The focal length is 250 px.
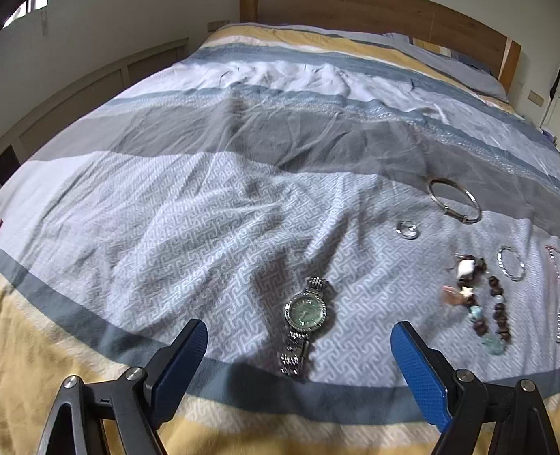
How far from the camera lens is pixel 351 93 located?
42.6cm

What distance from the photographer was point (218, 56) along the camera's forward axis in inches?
31.06

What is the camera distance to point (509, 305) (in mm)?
129

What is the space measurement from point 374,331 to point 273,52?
100.9cm

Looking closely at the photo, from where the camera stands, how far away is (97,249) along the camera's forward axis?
0.17m

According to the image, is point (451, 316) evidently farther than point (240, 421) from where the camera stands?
Yes

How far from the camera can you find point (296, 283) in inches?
5.86

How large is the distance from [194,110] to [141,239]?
26.0cm

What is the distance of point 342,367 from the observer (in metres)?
0.12

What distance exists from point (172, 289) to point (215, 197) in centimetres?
8.6

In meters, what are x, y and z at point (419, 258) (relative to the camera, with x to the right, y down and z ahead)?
(0.102, 0.021, 0.162)

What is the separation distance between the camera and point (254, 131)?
0.28 meters

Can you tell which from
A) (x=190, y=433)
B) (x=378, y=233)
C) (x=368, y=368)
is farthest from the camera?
(x=378, y=233)

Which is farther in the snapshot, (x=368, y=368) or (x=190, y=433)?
(x=368, y=368)

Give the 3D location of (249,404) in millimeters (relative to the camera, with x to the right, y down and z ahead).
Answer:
(-17, 86, 100)

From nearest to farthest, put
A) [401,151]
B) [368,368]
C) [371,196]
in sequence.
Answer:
[368,368] < [371,196] < [401,151]

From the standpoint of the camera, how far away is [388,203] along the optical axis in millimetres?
200

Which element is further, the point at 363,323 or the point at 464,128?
the point at 464,128

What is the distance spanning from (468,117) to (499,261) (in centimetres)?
51.6

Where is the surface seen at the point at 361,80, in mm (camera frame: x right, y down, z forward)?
(198, -382, 533)

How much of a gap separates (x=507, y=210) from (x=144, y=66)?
1783 mm

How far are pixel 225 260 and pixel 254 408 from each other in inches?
3.56

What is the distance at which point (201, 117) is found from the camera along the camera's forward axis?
12.58 inches
